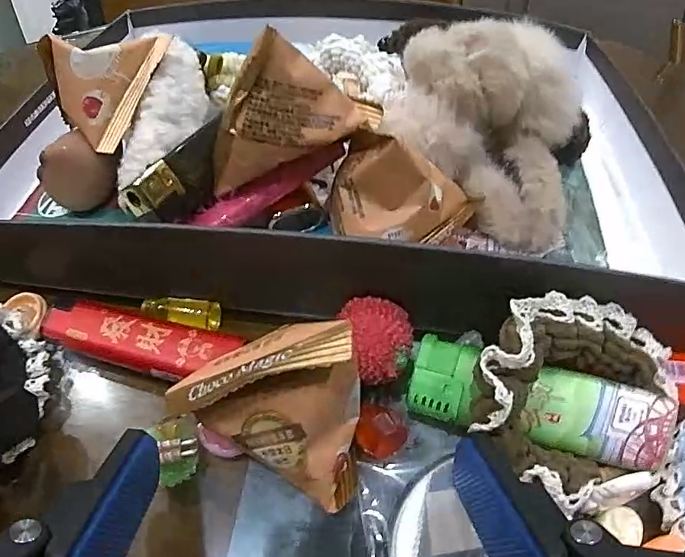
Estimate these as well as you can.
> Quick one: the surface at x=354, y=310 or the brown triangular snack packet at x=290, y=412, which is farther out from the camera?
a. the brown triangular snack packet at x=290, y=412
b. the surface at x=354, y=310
b
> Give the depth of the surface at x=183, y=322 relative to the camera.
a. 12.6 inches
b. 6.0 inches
b
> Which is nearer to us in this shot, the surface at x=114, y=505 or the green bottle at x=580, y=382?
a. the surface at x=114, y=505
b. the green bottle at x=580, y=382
a
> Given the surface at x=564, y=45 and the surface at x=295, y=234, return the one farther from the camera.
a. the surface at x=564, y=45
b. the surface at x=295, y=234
a
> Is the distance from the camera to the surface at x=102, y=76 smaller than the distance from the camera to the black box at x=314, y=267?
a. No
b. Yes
a
